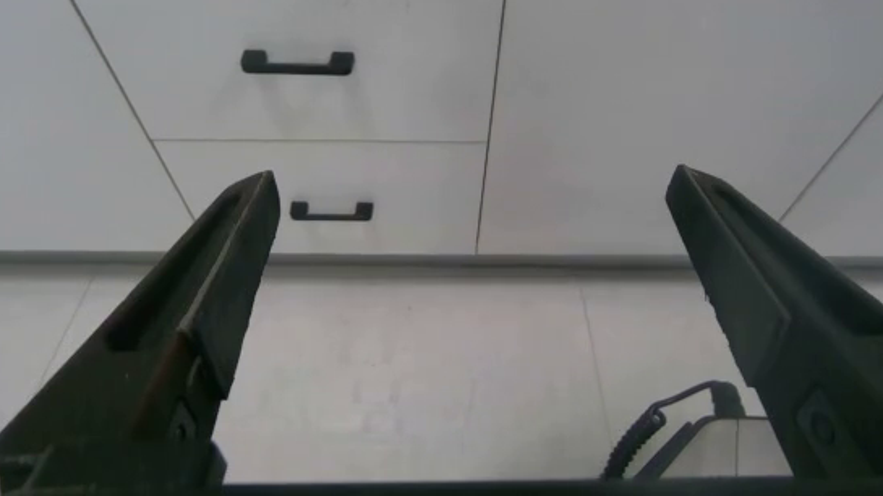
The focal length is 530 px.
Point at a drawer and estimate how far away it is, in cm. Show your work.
Location: (188, 0)
Endpoints: (95, 38), (497, 40)
Size in pixels = √((497 − 95)² + (40 − 38)²) = 402 px
Physical size ≈ 37.2 cm
Distance from the camera = focal length × physical size ÷ size in pixels = 530 × 37.2 ÷ 402 = 49.0 cm
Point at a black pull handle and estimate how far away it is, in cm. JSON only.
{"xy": [256, 65], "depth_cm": 48.6}
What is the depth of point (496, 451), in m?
0.700
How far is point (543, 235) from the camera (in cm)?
72.5
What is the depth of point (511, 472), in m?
0.686
